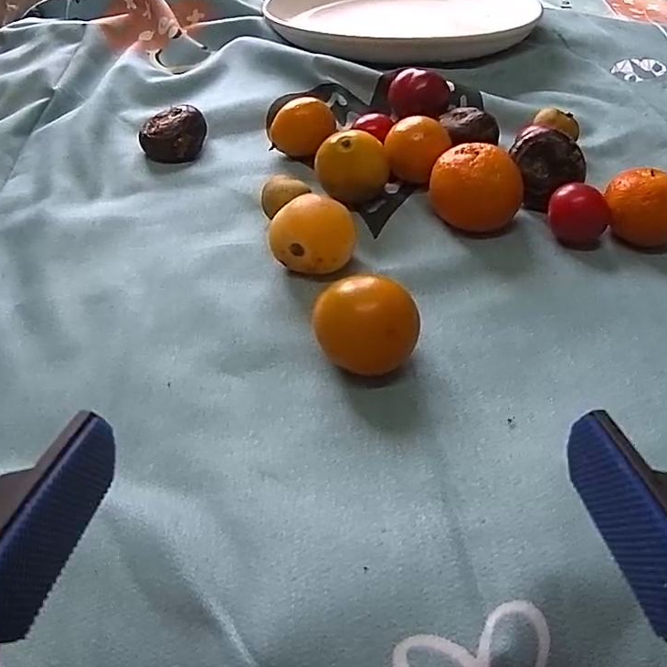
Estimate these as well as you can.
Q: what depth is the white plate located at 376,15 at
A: 51.8 cm
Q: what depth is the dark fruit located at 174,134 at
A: 33.3 cm
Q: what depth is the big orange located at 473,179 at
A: 25.4 cm
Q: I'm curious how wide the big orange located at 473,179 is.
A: 4.5 cm
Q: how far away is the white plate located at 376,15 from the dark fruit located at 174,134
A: 28.2 cm
